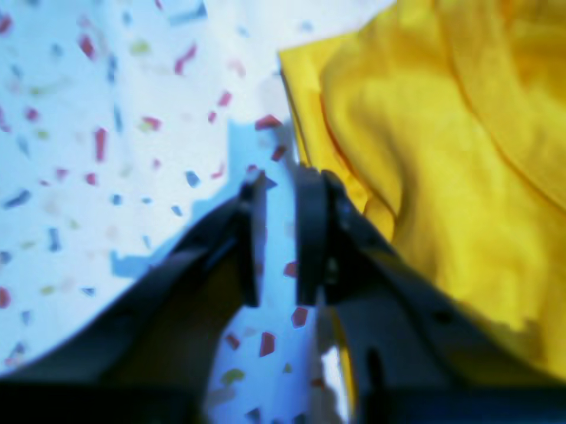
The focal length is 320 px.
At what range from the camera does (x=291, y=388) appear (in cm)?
17.3

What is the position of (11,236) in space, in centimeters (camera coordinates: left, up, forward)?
(16.8, -1.5, 20.0)

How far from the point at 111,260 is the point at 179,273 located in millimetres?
140

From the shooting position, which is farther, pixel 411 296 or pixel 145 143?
pixel 145 143

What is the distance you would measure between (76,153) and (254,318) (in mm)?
145

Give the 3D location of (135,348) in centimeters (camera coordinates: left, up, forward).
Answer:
(2.5, -2.4, 5.5)

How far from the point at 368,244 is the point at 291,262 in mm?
93

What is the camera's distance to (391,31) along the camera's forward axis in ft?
0.502

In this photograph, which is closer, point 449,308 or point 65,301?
point 449,308

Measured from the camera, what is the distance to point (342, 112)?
0.159 m

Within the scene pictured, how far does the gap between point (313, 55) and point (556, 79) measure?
11.8 cm

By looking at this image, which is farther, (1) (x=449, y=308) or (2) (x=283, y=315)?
(2) (x=283, y=315)

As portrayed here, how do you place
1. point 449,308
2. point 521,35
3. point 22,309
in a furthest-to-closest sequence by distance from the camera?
point 22,309 → point 521,35 → point 449,308

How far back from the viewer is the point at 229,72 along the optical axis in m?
0.184

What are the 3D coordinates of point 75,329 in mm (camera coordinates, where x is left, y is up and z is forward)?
(124, -70, 191)

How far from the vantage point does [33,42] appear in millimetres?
201

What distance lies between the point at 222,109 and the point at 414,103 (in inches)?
4.03

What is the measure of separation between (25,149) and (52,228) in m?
0.053

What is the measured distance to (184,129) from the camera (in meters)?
0.187

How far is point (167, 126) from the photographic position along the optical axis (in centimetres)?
18.8

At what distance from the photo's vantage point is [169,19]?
189mm

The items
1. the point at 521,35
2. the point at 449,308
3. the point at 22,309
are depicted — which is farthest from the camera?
the point at 22,309

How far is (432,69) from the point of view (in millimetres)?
155
